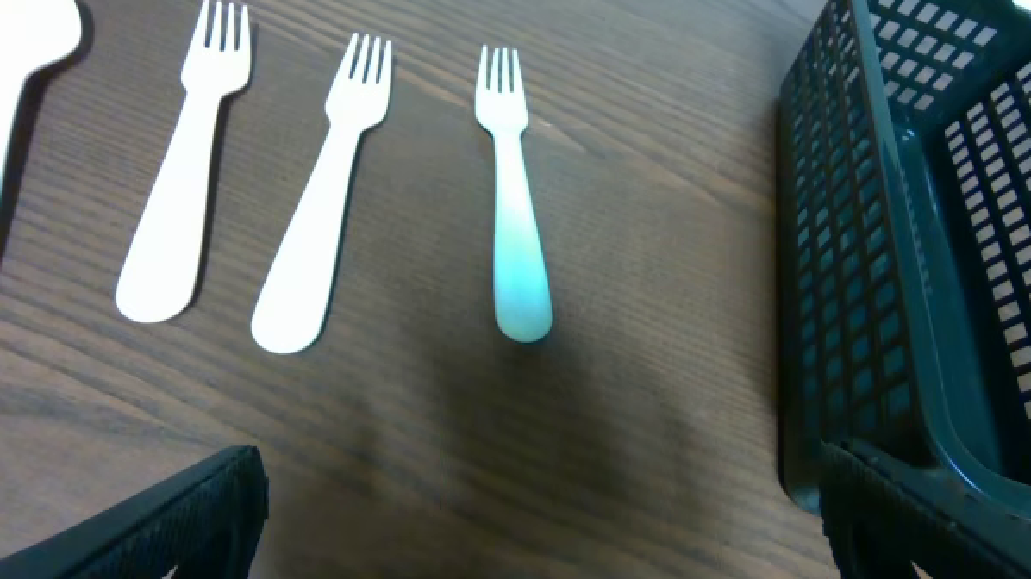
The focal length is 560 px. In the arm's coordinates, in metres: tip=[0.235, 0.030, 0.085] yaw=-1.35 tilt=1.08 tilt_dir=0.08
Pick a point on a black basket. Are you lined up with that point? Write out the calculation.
Black basket: pixel (938, 173)
Going straight down, the gripper lands at: (468, 551)
Error right in the picture ≈ 0.256 m
Error up in the picture ≈ 0.210 m
Picture right, in the arm's axes = (cos(yaw), sin(yaw)) = (cos(-1.35), sin(-1.35)) = (0.219, -0.976)
Picture up, in the arm's axes = (-sin(yaw), cos(yaw)) = (0.976, 0.219)
Move = error right × picture right + error up × picture up = 0.256 × (0.219, -0.976) + 0.210 × (0.976, 0.219) = (0.261, -0.204) m
Target = tip + move = (0.235, 0.030) + (0.261, -0.204) = (0.496, -0.174) m
Distance to move = √(0.261² + (-0.204)²) = 0.331 m
Lined up (within 0.02 m)? 0.331 ≥ 0.02, so no
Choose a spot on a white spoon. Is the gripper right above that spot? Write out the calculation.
White spoon: pixel (38, 11)
Going straight down, the gripper lands at: (468, 551)
Error right in the picture ≈ -0.202 m
Error up in the picture ≈ 0.195 m
Picture right, in the arm's axes = (cos(yaw), sin(yaw)) = (cos(-1.35), sin(-1.35)) = (0.219, -0.976)
Picture up, in the arm's axes = (-sin(yaw), cos(yaw)) = (0.976, 0.219)
Move = error right × picture right + error up × picture up = -0.202 × (0.219, -0.976) + 0.195 × (0.976, 0.219) = (0.146, 0.240) m
Target = tip + move = (0.235, 0.030) + (0.146, 0.240) = (0.381, 0.270) m
Distance to move = √(0.146² + 0.240²) = 0.281 m
Lined up (within 0.02 m)? 0.281 ≥ 0.02, so no
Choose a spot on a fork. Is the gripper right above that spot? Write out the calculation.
Fork: pixel (292, 309)
Going straight down, the gripper lands at: (468, 551)
Error right in the picture ≈ -0.070 m
Error up in the picture ≈ 0.074 m
Picture right, in the arm's axes = (cos(yaw), sin(yaw)) = (cos(-1.35), sin(-1.35)) = (0.219, -0.976)
Picture up, in the arm's axes = (-sin(yaw), cos(yaw)) = (0.976, 0.219)
Move = error right × picture right + error up × picture up = -0.070 × (0.219, -0.976) + 0.074 × (0.976, 0.219) = (0.057, 0.085) m
Target = tip + move = (0.235, 0.030) + (0.057, 0.085) = (0.292, 0.115) m
Distance to move = √(0.057² + 0.085²) = 0.102 m
Lined up (within 0.02 m)? 0.102 ≥ 0.02, so no
